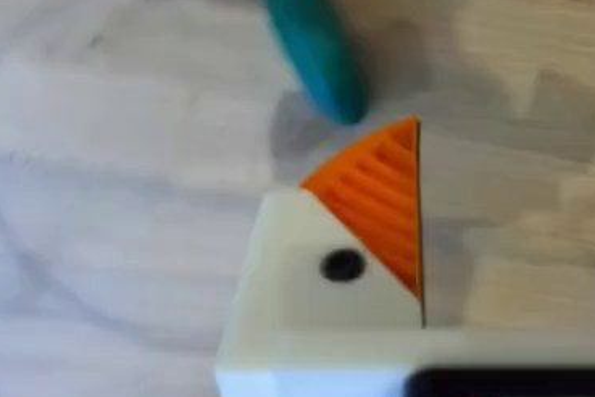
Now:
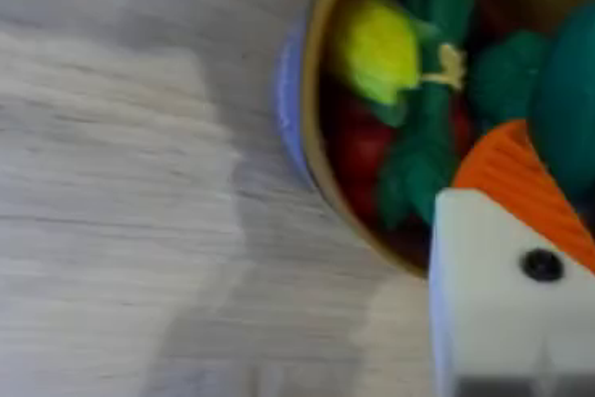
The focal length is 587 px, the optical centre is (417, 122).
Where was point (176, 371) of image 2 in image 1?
out of view
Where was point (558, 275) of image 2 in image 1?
on the gripper
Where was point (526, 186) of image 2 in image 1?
on the gripper
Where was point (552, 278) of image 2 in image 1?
on the gripper
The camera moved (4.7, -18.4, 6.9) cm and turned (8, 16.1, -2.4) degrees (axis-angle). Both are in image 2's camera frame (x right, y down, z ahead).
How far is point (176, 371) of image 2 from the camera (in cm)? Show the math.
In image 1: out of view, so can't triangulate
Depth ≈ 25.3 cm
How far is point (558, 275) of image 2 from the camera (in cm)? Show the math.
In image 1: it moves with the camera, so can't triangulate
Depth ≈ 11.3 cm
